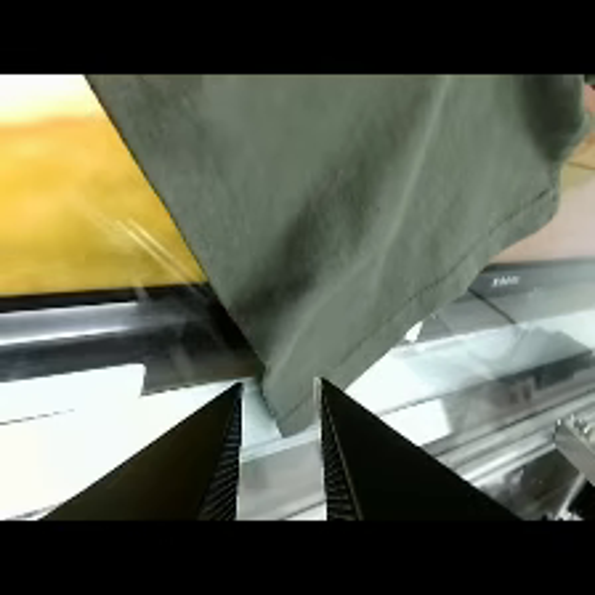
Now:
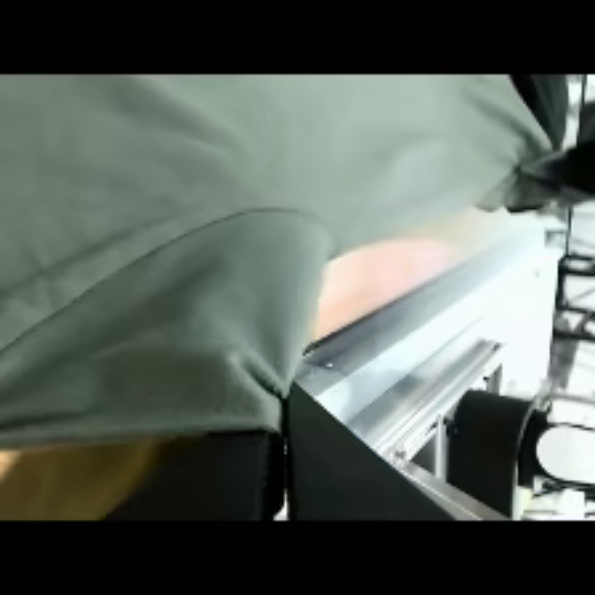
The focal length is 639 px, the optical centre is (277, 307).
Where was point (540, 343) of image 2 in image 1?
out of view
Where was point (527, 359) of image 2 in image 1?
out of view
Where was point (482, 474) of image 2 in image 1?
out of view
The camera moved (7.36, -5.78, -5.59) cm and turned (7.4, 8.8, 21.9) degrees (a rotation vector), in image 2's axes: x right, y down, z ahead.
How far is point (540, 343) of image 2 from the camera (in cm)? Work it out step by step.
Match in image 1: out of view, so can't triangulate
Depth by eye: about 107.7 cm
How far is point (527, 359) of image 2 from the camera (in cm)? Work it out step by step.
Match in image 1: out of view, so can't triangulate
Depth by eye: about 101.4 cm
